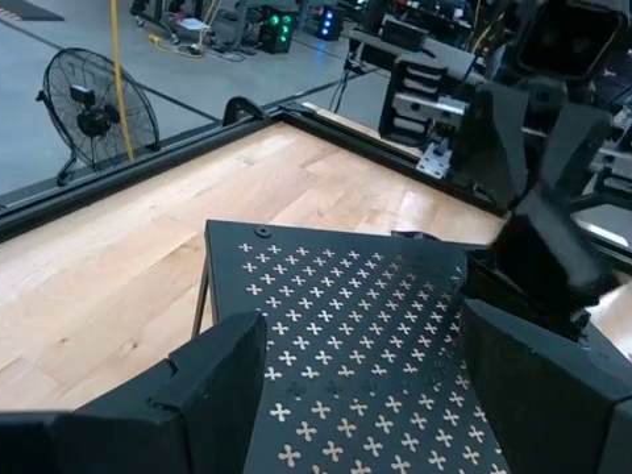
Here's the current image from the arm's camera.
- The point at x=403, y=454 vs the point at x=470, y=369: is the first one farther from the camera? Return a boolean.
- true
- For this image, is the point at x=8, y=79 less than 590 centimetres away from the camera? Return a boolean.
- true
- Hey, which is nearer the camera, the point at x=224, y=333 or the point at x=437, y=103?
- The point at x=224, y=333 is in front.
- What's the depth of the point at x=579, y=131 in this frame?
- Looks like 23.6 centimetres.
